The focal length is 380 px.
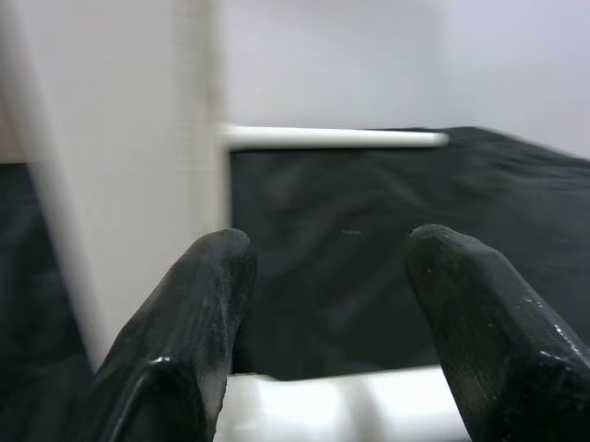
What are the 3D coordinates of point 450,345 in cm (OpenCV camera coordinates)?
(3.1, 2.6, 7.6)

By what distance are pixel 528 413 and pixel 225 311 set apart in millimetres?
53

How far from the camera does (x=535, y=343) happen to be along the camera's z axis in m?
0.06

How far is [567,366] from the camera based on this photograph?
0.05m

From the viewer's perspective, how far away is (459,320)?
7.2 cm

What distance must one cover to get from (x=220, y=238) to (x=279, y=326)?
0.541 feet

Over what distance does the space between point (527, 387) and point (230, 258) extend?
0.06 m

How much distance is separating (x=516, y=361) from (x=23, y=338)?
26.9 cm

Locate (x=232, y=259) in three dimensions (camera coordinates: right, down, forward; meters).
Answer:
(-0.015, 0.009, 0.083)

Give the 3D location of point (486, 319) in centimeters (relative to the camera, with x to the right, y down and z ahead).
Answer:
(3.2, 1.7, 6.4)

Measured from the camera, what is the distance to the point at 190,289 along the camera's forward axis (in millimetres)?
65

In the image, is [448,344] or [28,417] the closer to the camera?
[448,344]

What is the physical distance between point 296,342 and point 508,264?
0.17 metres

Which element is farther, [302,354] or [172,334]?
[302,354]

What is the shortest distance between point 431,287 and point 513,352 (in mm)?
28

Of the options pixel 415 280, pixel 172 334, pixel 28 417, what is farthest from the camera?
pixel 28 417

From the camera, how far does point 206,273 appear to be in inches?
2.77

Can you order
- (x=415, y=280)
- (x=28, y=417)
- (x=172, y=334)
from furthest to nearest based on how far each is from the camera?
1. (x=28, y=417)
2. (x=415, y=280)
3. (x=172, y=334)

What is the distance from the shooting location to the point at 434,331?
0.275 ft

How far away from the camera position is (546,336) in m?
0.06

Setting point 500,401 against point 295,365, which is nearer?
point 500,401

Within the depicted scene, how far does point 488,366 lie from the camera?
0.207 ft

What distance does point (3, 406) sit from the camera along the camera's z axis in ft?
0.62
